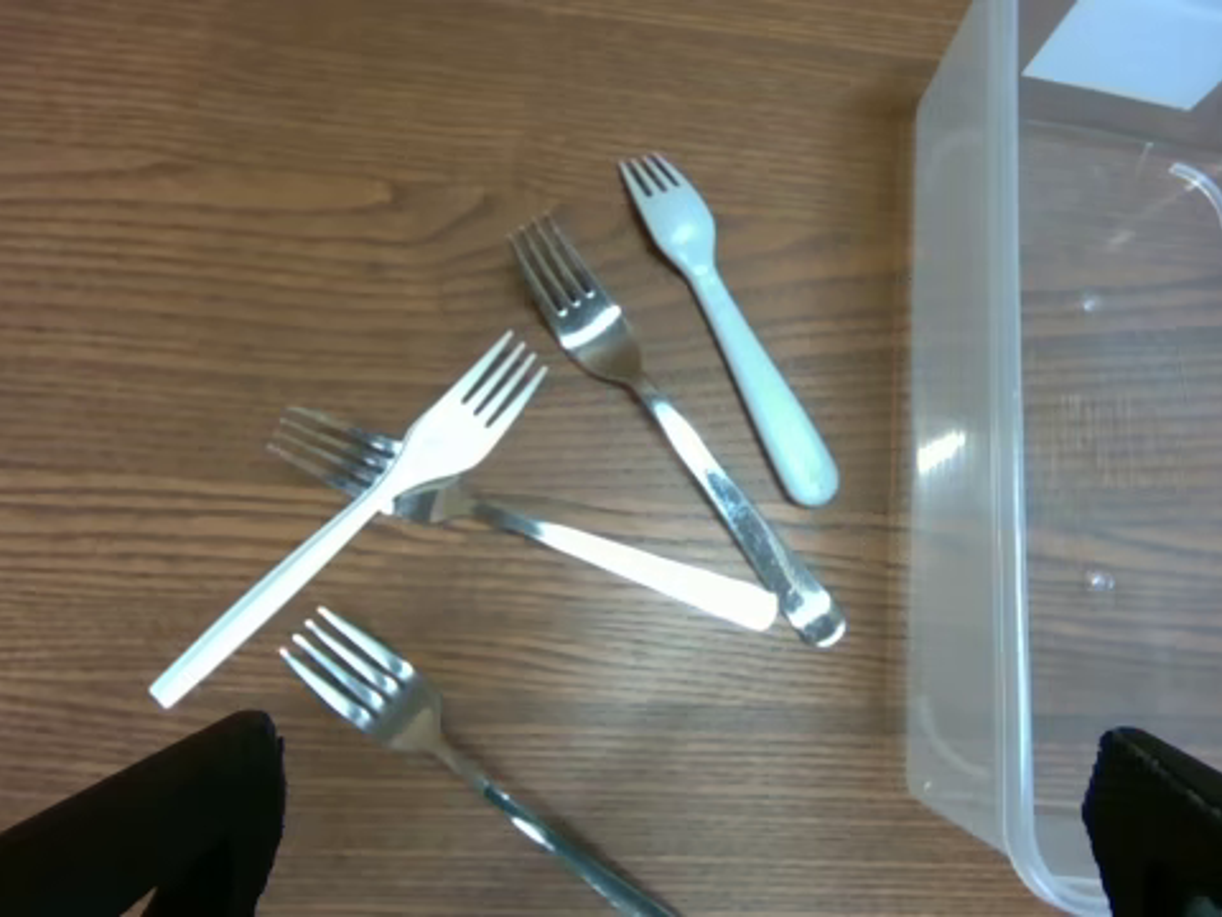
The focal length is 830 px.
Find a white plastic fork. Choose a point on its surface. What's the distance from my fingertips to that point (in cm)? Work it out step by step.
Where the fingertips would meet: pixel (681, 753), depth: about 9.5 cm
White plastic fork: pixel (668, 202), depth: about 32.8 cm
Ahead = object depth - fingertip depth = 32.8 - 9.5 = 23.3 cm
Right of the fingertips: about -0.8 cm
Down from the fingertips: about -13.6 cm
Total distance = sqrt(ahead^2 + right^2 + down^2) = sqrt(23.3^2 + (-0.8)^2 + (-13.6)^2) = 27.0 cm
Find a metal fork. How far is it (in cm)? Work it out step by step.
Location: (581, 314)
Opposite edges: (517, 231), (834, 642)
Span in pixels = sqrt((834 - 517)^2 + (642 - 231)^2) = 519 px
Real span: about 20.1 cm
Depth = focal length * real span / span in pixels = 830 * 20.1 / 519 = 32.1 cm
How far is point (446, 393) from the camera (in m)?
0.31
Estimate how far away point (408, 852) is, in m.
0.27
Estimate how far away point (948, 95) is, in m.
0.32
